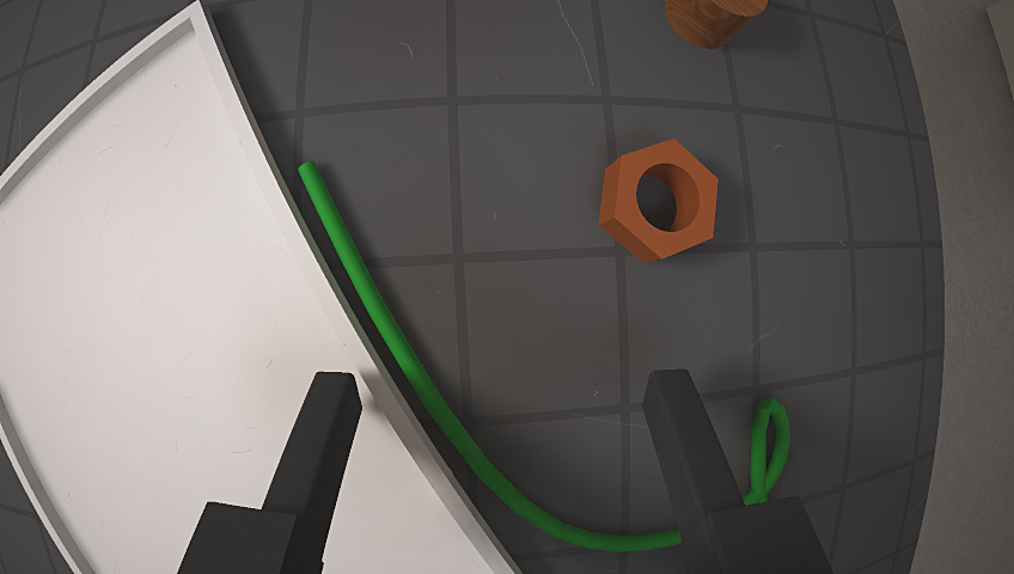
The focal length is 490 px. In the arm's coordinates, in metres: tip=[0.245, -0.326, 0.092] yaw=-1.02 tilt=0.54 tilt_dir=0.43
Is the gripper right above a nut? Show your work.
Nut: at (684, 188)
Where the gripper would land: (497, 381)
Error right in the picture ≈ 0.058 m
Error up in the picture ≈ 0.060 m
Picture right, in the arm's axes = (cos(yaw), sin(yaw)) = (cos(-1.02), sin(-1.02)) = (0.523, -0.852)
Picture up, in the arm's axes = (-sin(yaw), cos(yaw)) = (0.852, 0.523)
Move = error right × picture right + error up × picture up = 0.058 × (0.523, -0.852) + 0.060 × (0.852, 0.523) = (0.081, -0.018) m
Target = tip + move = (0.245, -0.326) + (0.081, -0.018) = (0.326, -0.344) m
Length of the move = √(0.081² + (-0.018)²) = 0.083 m
Lined up (within 0.02 m)? 0.083 ≥ 0.02, so no
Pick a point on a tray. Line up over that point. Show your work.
Tray: at (191, 334)
Where the gripper would land: (497, 381)
Error right in the picture ≈ -0.101 m
Error up in the picture ≈ 0.014 m
Picture right, in the arm's axes = (cos(yaw), sin(yaw)) = (cos(-1.02), sin(-1.02)) = (0.523, -0.852)
Picture up, in the arm's axes = (-sin(yaw), cos(yaw)) = (0.852, 0.523)
Move = error right × picture right + error up × picture up = -0.101 × (0.523, -0.852) + 0.014 × (0.852, 0.523) = (-0.041, 0.093) m
Target = tip + move = (0.245, -0.326) + (-0.041, 0.093) = (0.204, -0.233) m
Length of the move = √((-0.041)² + 0.093²) = 0.102 m
Lined up before moving (within 0.02 m)? 0.102 ≥ 0.02, so no
